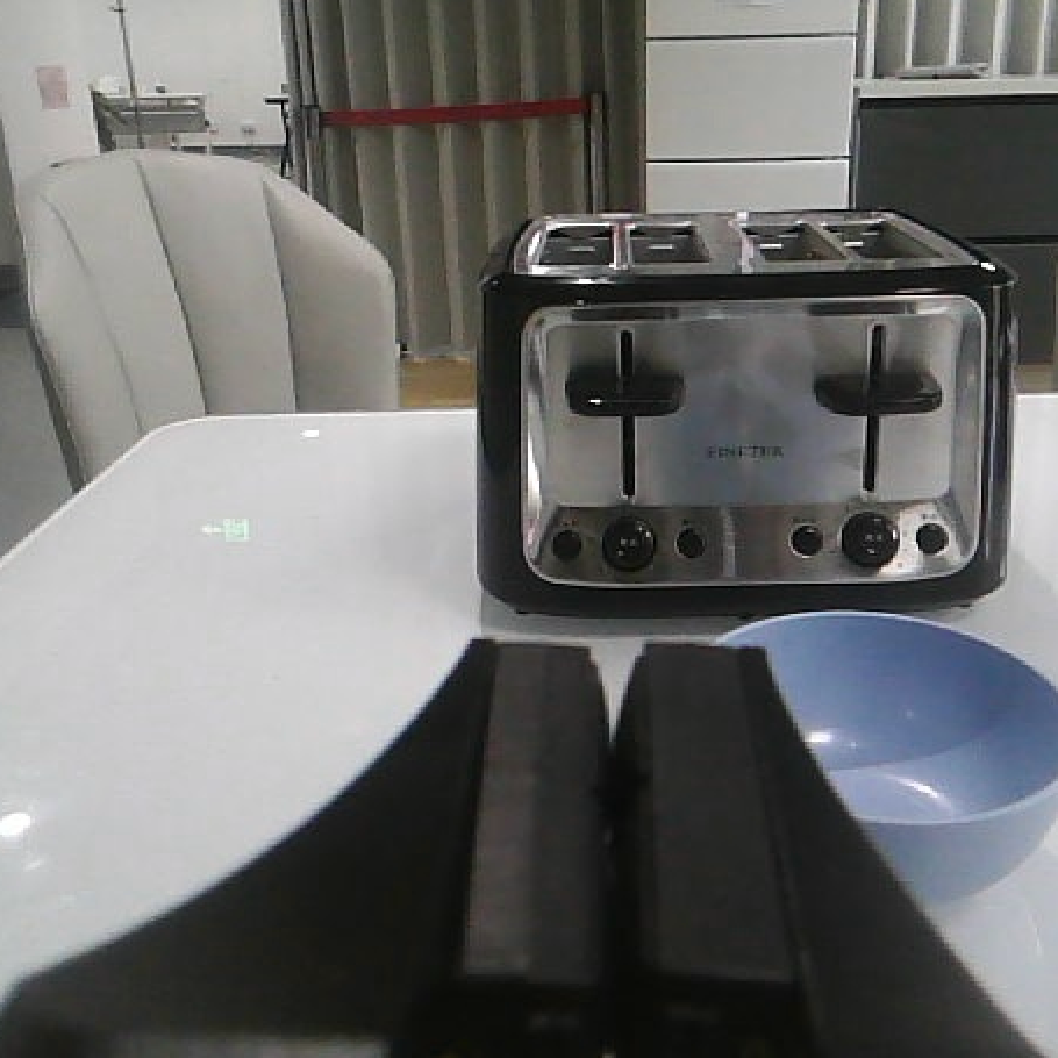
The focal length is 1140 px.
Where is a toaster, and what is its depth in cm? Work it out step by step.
Position in the image: (747, 415)
Edges: (477, 419), (1012, 408)
Size in the image = √((1012 - 477)² + (419 - 408)²) = 535 px
Actual size ≈ 25.1 cm
Distance = focal length × actual size / size in the image = 1140 × 25.1 / 535 = 53.5 cm
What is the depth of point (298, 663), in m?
0.544
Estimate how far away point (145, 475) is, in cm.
79.9
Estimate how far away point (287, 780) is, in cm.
45.5
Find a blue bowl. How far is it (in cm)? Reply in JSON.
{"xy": [933, 740], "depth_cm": 43.9}
